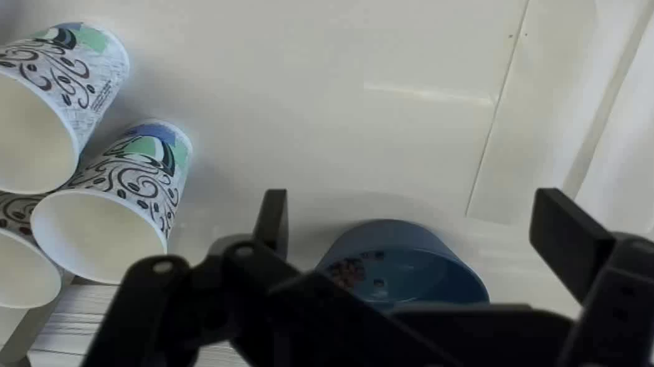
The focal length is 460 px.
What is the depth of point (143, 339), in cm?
8.5
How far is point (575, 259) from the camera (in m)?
0.13
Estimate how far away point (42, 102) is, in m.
0.26
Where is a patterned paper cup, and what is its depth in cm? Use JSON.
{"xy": [17, 101], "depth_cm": 25.9}
